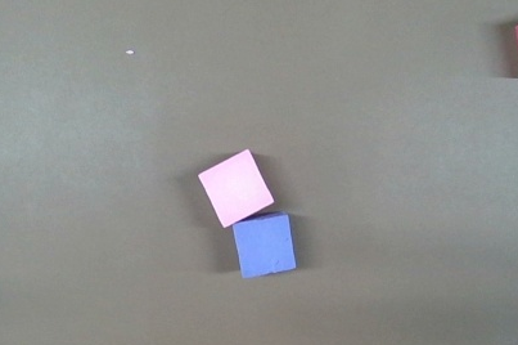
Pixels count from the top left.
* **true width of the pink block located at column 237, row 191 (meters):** 0.059
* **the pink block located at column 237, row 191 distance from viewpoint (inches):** 20.5
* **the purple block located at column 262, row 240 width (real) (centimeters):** 5.7
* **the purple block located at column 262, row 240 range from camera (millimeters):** 529
